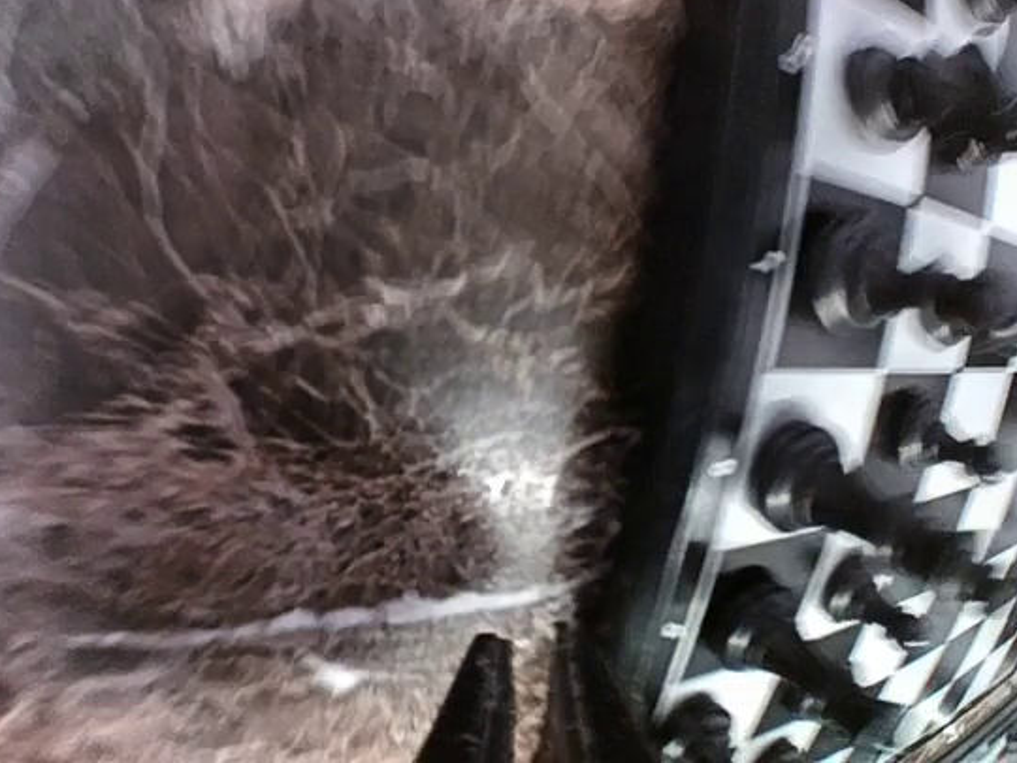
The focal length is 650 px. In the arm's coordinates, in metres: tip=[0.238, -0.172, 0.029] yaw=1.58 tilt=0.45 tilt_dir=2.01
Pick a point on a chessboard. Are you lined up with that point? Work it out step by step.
Chessboard: pixel (884, 466)
Where the gripper would land: (498, 602)
Offset right in the picture ≈ 0.077 m
Offset up in the picture ≈ 0.014 m
Picture right, in the arm's axes = (cos(yaw), sin(yaw)) = (cos(1.58), sin(1.58)) = (-0.009, 1.000)
Picture up, in the arm's axes = (-sin(yaw), cos(yaw)) = (-1.000, -0.009)
Move = offset right × picture right + offset up × picture up = 0.077 × (-0.009, 1.000) + 0.014 × (-1.000, -0.009) = (-0.015, 0.077) m
Goal = tip + move = (0.238, -0.172) + (-0.015, 0.077) = (0.223, -0.095) m
Length of the move = √((-0.015)² + 0.077²) = 0.078 m
Lined up (within 0.02 m)? 0.078 ≥ 0.02, so no
